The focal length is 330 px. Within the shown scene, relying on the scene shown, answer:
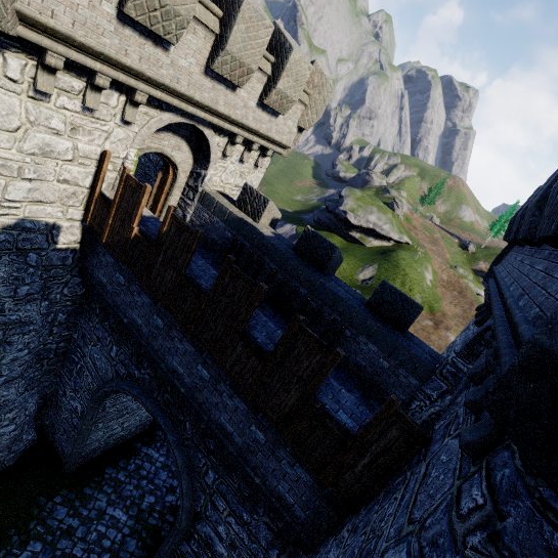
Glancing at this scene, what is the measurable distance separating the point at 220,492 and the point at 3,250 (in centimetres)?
844

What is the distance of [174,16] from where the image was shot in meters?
7.15

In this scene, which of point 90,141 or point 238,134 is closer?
point 90,141

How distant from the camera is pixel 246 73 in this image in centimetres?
946

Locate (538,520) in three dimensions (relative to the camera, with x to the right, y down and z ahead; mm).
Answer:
(1788, 1667, 2300)

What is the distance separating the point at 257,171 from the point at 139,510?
14666 mm

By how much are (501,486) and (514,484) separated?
12cm

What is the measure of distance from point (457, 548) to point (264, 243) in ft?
29.7

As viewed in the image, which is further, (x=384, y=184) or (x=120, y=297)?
(x=384, y=184)

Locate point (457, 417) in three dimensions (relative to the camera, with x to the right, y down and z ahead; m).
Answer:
(2.54, 1.97, 4.72)

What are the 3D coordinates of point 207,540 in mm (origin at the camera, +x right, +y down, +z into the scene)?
(-1943, 7076, 8942)

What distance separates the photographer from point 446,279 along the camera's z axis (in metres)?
49.6

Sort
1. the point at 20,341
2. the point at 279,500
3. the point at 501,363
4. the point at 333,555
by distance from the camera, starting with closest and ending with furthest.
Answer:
the point at 501,363
the point at 333,555
the point at 279,500
the point at 20,341

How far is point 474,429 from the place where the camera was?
3351 millimetres

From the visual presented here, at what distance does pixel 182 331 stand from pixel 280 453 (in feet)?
11.6

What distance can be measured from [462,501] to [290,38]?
12.5 m

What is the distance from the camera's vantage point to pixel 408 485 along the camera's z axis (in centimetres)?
443

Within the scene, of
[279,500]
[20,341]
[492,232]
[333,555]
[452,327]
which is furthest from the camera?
[492,232]

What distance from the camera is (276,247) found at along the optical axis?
10.6 metres

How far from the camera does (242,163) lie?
13043mm

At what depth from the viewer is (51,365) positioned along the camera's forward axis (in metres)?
12.1

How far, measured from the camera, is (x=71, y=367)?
39.7 feet

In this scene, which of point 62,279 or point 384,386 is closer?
point 384,386
